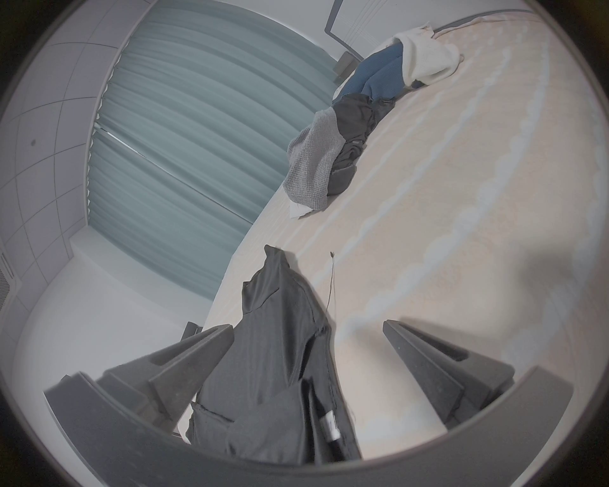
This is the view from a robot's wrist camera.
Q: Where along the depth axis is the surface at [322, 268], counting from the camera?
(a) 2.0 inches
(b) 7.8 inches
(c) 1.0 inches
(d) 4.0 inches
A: b
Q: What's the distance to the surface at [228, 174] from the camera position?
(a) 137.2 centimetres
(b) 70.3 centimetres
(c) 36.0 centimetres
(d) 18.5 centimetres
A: a
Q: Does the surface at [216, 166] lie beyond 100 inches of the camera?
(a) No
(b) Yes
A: a
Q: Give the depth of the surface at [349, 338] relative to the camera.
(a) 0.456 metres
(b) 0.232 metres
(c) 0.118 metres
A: c
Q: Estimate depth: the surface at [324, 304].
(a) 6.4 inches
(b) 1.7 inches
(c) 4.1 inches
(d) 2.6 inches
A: a
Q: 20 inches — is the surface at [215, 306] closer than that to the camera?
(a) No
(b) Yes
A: a
